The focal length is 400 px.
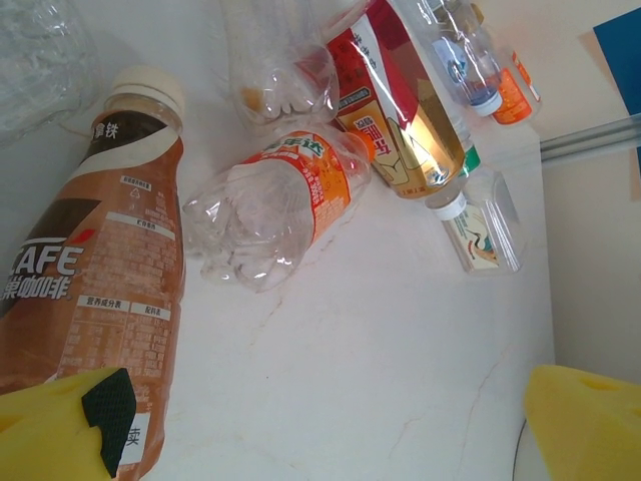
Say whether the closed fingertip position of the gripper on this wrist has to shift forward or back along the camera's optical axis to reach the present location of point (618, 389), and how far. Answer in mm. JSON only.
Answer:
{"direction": "back", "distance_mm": 17}

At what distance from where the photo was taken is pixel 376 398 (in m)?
0.296

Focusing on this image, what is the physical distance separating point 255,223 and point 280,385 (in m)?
0.114

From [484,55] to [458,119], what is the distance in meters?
0.135

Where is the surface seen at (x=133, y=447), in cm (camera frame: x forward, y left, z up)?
(11.9, 5.7, -6.3)

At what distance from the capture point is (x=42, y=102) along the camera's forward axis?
0.124m

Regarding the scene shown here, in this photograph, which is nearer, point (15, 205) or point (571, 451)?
point (571, 451)

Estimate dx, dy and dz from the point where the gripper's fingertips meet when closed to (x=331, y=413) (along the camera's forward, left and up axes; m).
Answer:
(0.169, -0.005, -0.081)

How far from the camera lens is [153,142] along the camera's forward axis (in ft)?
0.528

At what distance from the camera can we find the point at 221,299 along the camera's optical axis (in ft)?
0.708

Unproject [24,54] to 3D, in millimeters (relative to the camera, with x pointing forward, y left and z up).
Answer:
(117, 89, 56)

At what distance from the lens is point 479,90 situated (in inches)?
17.19

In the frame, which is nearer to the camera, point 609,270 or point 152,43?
point 152,43

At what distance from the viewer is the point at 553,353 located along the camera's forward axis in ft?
1.983

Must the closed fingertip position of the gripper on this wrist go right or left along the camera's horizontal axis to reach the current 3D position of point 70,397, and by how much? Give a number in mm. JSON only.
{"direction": "left", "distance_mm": 49}

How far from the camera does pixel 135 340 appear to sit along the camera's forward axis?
126 millimetres

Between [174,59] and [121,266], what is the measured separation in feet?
0.446

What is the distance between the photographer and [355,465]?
0.890ft

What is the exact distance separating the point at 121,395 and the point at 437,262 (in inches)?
13.29

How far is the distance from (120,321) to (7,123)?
6.9cm

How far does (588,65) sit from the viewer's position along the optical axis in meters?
0.528

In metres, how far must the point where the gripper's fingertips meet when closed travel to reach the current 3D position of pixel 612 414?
0.056

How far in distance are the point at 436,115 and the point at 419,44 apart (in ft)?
0.583

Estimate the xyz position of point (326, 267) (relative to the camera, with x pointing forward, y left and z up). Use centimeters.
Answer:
(27.7, -0.3, -1.9)

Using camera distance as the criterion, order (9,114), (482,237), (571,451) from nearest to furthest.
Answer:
1. (571,451)
2. (9,114)
3. (482,237)

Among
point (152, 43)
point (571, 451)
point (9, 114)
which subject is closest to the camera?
point (571, 451)
